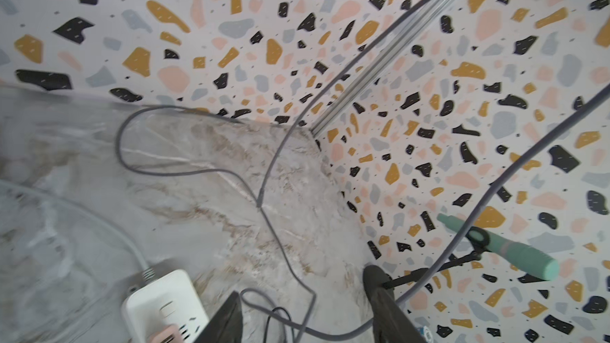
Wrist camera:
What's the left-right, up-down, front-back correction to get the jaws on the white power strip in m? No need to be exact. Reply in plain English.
0.18 meters to the left, 0.18 meters down and 0.13 meters forward, relative to the hand.
